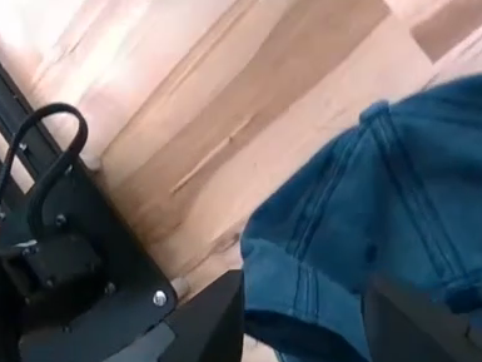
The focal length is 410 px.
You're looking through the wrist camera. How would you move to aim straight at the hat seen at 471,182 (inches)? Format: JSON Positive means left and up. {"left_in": -3.4, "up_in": 0.2}
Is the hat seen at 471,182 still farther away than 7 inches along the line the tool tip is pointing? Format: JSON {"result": false}
